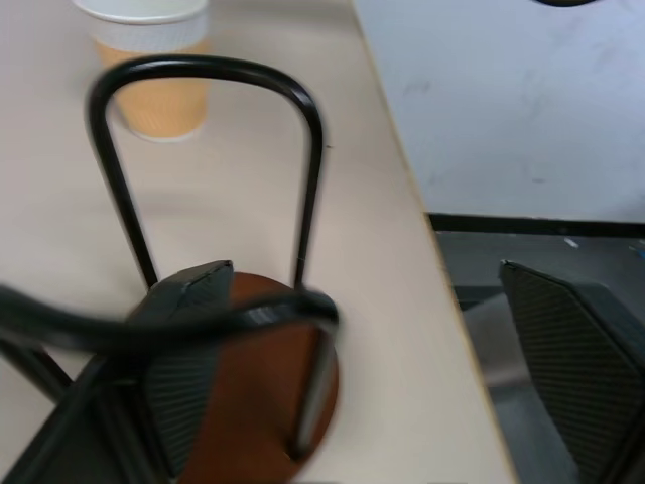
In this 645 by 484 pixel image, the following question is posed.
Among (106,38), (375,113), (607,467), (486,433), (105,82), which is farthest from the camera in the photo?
(375,113)

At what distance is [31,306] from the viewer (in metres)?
0.064

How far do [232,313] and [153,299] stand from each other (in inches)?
0.66

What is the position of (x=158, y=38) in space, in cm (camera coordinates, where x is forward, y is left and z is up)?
(21.4, 9.0, 11.2)

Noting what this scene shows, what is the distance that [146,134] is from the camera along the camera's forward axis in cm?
26.4

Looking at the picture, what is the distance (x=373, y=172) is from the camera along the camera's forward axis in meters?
0.279

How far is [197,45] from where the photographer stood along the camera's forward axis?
0.231 meters

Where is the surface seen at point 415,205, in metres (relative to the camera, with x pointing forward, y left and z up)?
(0.265, -0.062, 0.026)

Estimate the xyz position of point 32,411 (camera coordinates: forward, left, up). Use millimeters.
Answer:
(157, 117, -68)

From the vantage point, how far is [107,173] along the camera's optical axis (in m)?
0.112

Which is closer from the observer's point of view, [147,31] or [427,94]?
[147,31]

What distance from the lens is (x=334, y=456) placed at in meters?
0.161

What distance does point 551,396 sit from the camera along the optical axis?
77mm

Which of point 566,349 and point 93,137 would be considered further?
point 93,137

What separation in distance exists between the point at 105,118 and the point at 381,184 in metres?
0.197

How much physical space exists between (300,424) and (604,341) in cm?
10.0

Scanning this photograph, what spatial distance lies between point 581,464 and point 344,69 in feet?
1.139

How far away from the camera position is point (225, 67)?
106mm

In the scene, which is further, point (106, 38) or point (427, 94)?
point (427, 94)

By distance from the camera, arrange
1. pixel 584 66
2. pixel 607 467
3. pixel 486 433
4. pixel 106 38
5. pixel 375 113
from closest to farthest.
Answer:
pixel 607 467 → pixel 486 433 → pixel 106 38 → pixel 375 113 → pixel 584 66

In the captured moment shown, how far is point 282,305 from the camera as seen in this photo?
0.226ft

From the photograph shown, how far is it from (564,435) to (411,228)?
0.606ft

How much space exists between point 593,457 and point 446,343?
0.463 ft
